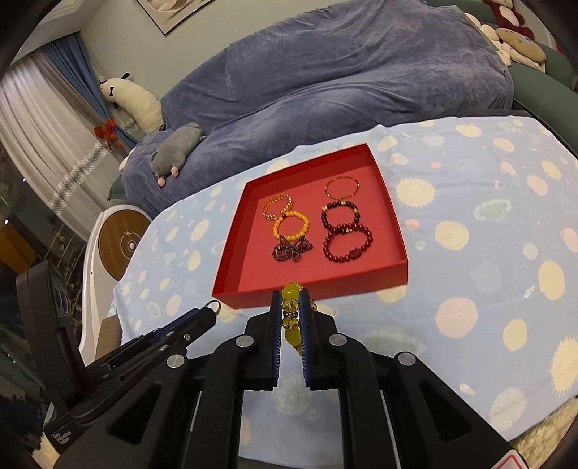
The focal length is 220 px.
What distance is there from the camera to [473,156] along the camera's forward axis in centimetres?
26.7

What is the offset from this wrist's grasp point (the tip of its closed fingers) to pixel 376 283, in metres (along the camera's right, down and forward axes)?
(0.090, 0.006, 0.091)

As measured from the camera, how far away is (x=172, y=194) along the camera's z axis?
112.5cm

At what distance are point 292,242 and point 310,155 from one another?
241mm

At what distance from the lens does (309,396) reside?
0.640ft

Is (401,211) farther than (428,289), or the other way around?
(401,211)

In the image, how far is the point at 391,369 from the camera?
0.066 m

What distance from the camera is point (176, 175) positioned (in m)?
1.081

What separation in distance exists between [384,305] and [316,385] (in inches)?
7.16

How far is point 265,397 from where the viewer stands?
212 mm

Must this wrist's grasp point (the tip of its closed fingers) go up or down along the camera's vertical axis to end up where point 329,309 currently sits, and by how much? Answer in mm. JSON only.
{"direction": "down", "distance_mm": 40}

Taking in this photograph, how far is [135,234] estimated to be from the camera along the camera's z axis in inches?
43.12

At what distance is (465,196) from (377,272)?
19.2 cm

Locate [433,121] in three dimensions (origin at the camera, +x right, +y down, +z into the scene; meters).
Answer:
(0.315, -0.267, 0.364)

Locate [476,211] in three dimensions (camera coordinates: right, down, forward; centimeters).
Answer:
(24.9, -4.2, 22.0)

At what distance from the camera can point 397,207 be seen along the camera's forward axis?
28.7 cm

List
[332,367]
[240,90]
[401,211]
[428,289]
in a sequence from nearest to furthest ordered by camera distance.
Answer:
1. [332,367]
2. [428,289]
3. [401,211]
4. [240,90]

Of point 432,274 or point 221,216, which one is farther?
point 221,216

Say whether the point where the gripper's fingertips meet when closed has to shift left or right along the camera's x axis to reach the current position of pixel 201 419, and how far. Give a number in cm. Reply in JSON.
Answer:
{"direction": "left", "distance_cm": 2.5}

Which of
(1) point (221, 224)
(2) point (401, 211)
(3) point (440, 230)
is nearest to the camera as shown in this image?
(3) point (440, 230)

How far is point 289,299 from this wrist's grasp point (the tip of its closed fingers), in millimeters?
5

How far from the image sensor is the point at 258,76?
103.5 centimetres

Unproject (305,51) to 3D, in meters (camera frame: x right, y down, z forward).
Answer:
(0.082, -1.061, 0.901)

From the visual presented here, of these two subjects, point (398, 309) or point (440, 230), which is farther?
point (440, 230)

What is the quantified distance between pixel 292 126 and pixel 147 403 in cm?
96.6

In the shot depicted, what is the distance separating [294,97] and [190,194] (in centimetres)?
74.4

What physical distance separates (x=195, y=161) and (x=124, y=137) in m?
0.974
